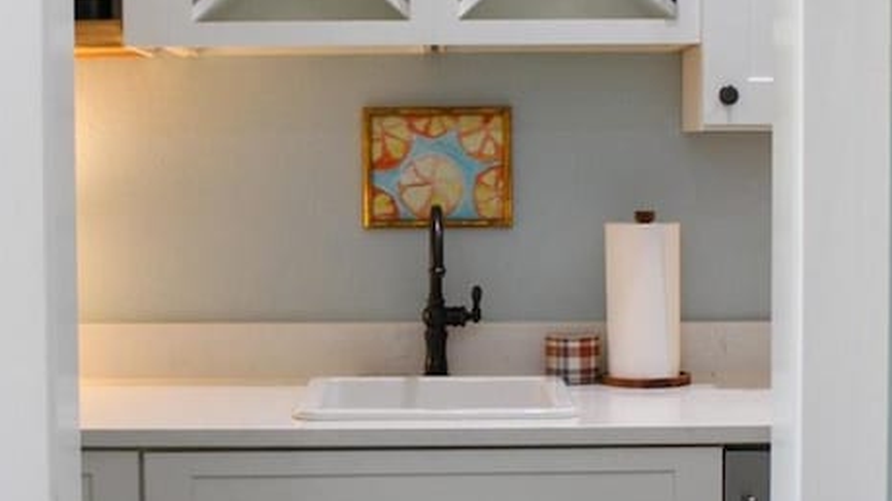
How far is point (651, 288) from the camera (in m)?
2.783
